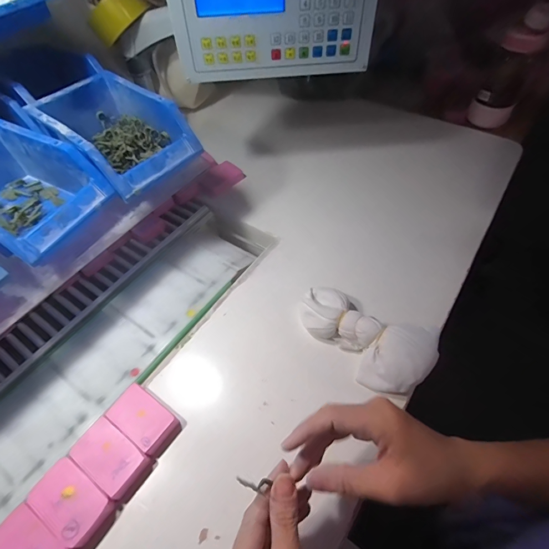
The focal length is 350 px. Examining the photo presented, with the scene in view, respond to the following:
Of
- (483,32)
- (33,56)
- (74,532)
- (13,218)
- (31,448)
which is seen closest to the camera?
(74,532)

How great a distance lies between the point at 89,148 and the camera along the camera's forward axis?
1.213 ft

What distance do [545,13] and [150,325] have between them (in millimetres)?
717

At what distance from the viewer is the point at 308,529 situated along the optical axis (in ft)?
1.051

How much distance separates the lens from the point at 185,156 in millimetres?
434

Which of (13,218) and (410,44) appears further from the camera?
(410,44)

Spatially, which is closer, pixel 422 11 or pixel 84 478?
pixel 84 478

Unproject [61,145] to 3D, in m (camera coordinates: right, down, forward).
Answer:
(-0.230, -0.139, 0.375)

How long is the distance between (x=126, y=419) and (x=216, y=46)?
455 mm

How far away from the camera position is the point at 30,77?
0.563m

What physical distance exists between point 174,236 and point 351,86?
53.0 centimetres

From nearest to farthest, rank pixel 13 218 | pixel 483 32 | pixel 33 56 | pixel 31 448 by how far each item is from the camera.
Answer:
pixel 31 448
pixel 13 218
pixel 33 56
pixel 483 32

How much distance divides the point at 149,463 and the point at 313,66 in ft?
1.691

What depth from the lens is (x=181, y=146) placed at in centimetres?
43.1

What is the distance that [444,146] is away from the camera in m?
0.619

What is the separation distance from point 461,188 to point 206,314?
1.527ft

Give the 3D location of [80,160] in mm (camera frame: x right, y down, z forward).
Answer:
(-212, -125, 379)

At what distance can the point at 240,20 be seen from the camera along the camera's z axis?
16.53 inches

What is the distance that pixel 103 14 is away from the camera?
0.544m

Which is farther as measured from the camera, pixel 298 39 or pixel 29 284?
pixel 298 39

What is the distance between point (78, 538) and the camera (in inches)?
12.05

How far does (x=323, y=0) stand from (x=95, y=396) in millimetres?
533

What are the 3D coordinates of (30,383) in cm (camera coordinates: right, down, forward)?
(-28.6, 12.8, 40.6)
